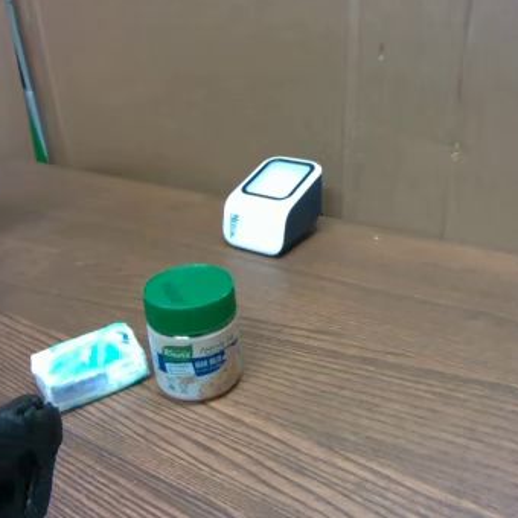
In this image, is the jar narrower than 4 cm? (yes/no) no
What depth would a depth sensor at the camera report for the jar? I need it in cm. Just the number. 35
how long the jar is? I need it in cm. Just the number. 10
